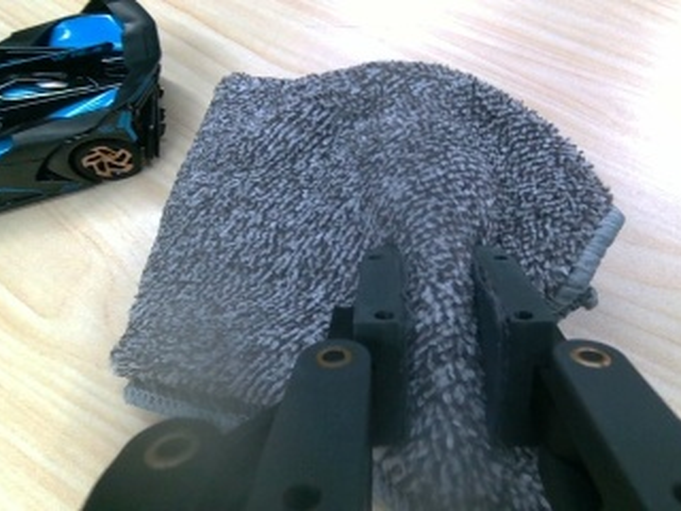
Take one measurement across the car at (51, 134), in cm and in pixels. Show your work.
Real size ≈ 6.5 cm
Edge pixels: (23, 31), (67, 191)
Size in the image = √((67 − 23)² + (191 − 31)²) = 166 px
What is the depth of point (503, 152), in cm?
12.3
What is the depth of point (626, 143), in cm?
18.7
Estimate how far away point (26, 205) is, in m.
0.176
